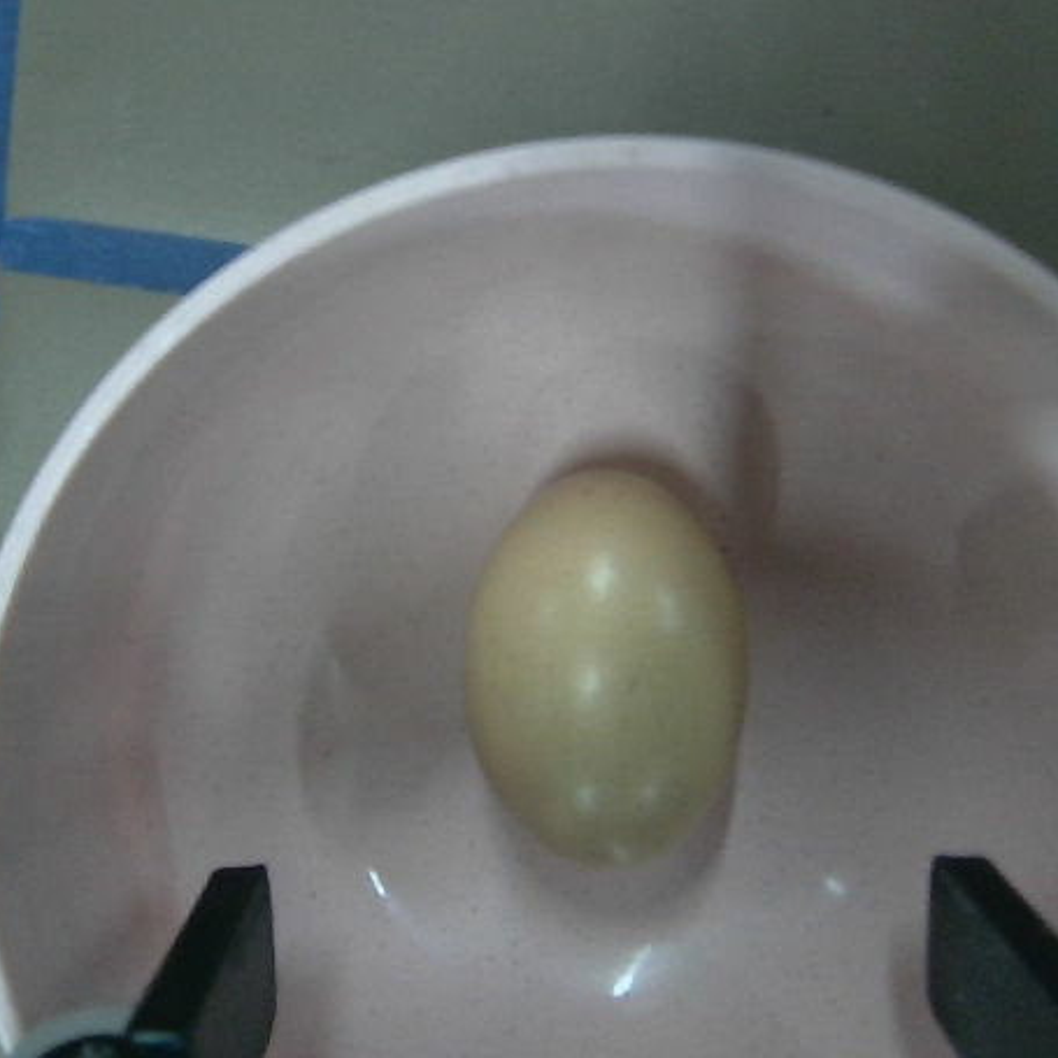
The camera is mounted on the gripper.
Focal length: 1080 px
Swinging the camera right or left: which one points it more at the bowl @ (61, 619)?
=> Left
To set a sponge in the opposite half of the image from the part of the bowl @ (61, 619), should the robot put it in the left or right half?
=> Right
